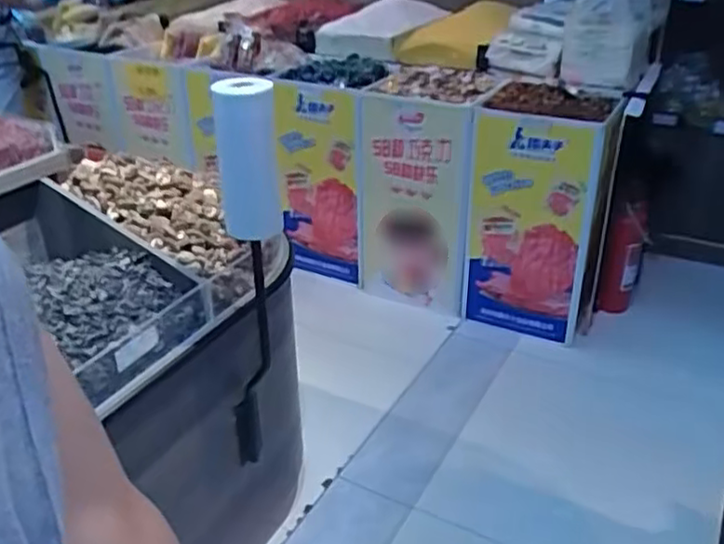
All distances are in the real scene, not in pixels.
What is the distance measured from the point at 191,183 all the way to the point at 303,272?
1.41 m

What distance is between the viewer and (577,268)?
240.7 centimetres

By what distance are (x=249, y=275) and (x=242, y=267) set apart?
22 millimetres

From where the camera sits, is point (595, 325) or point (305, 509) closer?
point (305, 509)

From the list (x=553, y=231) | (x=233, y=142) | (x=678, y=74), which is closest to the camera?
(x=233, y=142)

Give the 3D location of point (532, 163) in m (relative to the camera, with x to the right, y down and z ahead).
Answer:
(0.558, -0.354, 2.296)

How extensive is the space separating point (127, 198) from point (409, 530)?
107.3cm

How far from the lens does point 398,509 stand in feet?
6.05

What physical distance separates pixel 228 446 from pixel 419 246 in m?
1.23

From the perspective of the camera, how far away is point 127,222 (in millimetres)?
1419

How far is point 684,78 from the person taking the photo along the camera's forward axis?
263.7 cm

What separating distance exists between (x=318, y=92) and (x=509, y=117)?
0.83m

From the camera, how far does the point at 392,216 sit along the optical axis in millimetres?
2576

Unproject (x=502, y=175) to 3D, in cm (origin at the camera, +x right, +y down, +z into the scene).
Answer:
(47.4, -32.6, 237.6)

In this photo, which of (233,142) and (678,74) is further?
(678,74)

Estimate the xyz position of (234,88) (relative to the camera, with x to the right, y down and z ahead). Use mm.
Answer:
(-214, -308, 1177)

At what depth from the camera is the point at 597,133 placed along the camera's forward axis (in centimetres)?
207.3

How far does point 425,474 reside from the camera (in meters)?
2.06

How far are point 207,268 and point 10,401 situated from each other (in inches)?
46.07

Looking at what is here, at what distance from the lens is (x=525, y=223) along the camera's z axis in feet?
7.79

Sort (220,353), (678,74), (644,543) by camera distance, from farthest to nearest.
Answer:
1. (678,74)
2. (644,543)
3. (220,353)

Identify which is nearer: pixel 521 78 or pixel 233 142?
pixel 233 142

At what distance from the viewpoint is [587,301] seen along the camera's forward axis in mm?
2620
